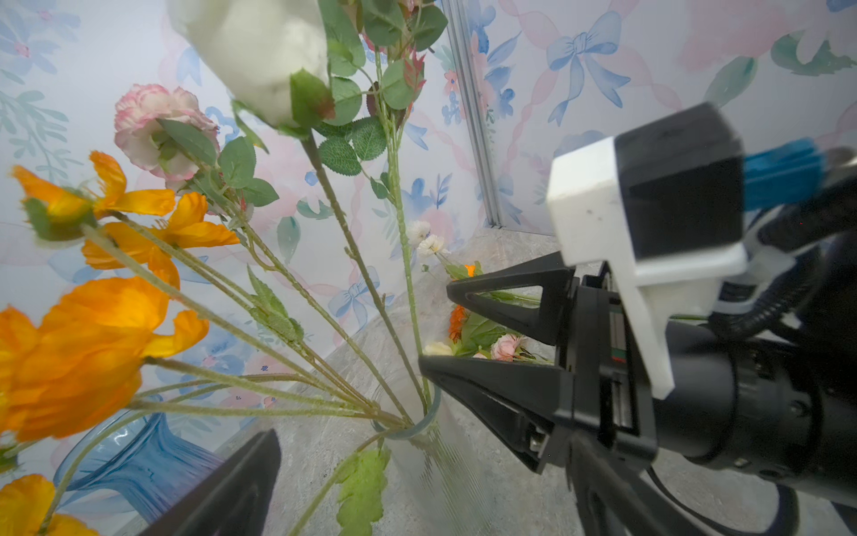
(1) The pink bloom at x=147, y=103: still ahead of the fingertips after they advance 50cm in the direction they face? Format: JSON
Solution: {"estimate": false}
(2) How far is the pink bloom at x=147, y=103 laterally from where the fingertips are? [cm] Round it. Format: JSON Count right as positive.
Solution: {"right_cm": -22}
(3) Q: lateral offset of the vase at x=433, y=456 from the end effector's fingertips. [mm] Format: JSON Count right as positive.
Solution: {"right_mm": 13}
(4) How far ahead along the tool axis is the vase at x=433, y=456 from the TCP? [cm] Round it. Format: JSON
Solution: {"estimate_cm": 12}
